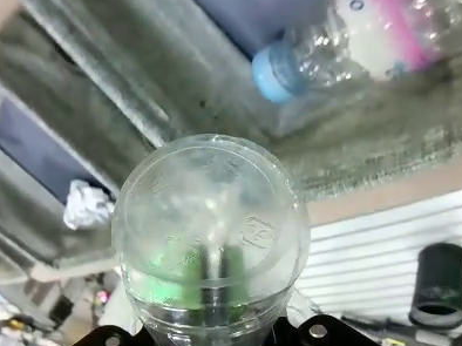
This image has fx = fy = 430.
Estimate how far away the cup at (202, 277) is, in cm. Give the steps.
Physical size ≈ 4.5 cm
Edges: (137, 315), (306, 220)
Size in the image = √((306 − 137)² + (315 − 220)²) = 194 px
Depth = focal length × physical size / size in the image = 430 × 4.5 / 194 = 10.0 cm
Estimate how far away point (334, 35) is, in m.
0.197
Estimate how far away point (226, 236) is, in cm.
9.3
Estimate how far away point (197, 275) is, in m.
0.090
